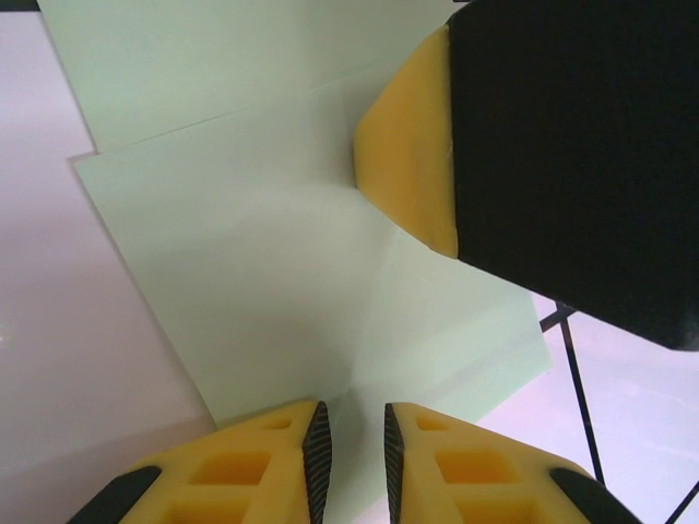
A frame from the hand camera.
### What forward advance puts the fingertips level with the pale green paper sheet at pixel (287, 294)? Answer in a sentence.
Measured along the approach axis, the fingertips are short of the pale green paper sheet at pixel (287, 294) by 11 millimetres.

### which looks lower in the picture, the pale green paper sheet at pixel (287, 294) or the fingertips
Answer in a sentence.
In the picture, the fingertips appear lower than the pale green paper sheet at pixel (287, 294).

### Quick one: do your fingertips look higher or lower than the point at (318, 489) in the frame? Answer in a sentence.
The fingertips are higher in the frame.

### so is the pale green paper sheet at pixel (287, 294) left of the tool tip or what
Yes.

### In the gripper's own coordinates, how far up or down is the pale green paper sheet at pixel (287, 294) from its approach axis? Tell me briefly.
You'd move 25 millimetres up.

